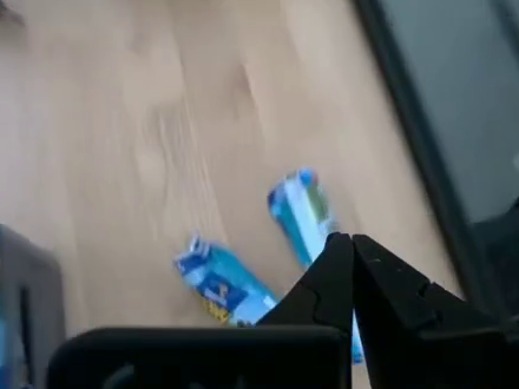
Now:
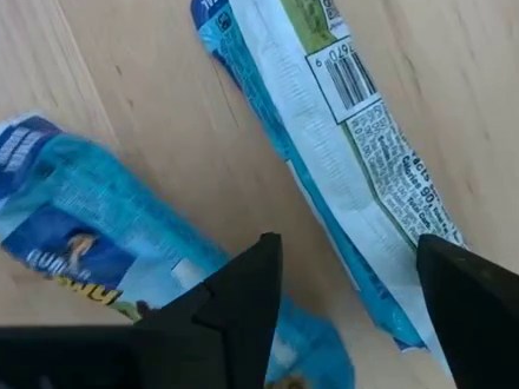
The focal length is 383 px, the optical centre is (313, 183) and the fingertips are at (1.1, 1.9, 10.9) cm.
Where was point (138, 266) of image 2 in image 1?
[248, 298]
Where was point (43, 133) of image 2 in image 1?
[209, 243]
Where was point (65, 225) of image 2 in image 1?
[218, 280]
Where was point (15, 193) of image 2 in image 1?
[203, 266]
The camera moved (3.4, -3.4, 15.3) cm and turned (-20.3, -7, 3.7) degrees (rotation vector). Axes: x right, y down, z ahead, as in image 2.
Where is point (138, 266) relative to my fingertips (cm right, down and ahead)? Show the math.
Match in image 1: (248, 298)
Lens distortion: small
Without the rotation = (248, 298) rotated by (20.3, 7, -3.7) degrees = (300, 161)
Parallax in x = 300 - 138 = 162 px
Pixels from centre = 300 - 313 = -13 px
Depth = (focal length · move right - pixels from centre · move ahead) / parallax = (383 · 3.4 - (-13) · 15.3) / 162 = (1302.2 - (-198.9)) / 162 = 1501.1 / 162 = 9.3 cm
Right of the camera = (x - centre x) · depth / focal length = (138 - 313) · 9.3 / 383 = -4.2 cm
Down from the camera = (y - centre y) · depth / focal length = (266 - 183) · 9.3 / 383 = 2.0 cm
From the fingertips = (right, down, depth) - fingertips = (-4.2, 2.0, 9.3) - (1.1, 1.9, 10.9) = (-5.3, 0.1, -1.6) cm
Is that point where the fingertips would close? no
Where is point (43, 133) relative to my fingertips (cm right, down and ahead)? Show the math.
Match in image 1: (209, 243)
Lens distortion: small
Without the rotation = (209, 243) rotated by (20.3, 7, -3.7) degrees = (257, 111)
Parallax in x = 257 - 43 = 214 px
Pixels from centre = 257 - 313 = -56 px
Depth = (focal length · move right - pixels from centre · move ahead) / parallax = (383 · 3.4 - (-56) · 15.3) / 214 = (1302.2 - (-856.8)) / 214 = 2159 / 214 = 10.1 cm
Right of the camera = (x - centre x) · depth / focal length = (43 - 313) · 10.1 / 383 = -7.1 cm
Down from the camera = (y - centre y) · depth / focal length = (133 - 183) · 10.1 / 383 = -1.3 cm
From the fingertips = (right, down, depth) - fingertips = (-7.1, -1.3, 10.1) - (1.1, 1.9, 10.9) = (-8.2, -3.2, -0.8) cm
Is that point where the fingertips would close? no
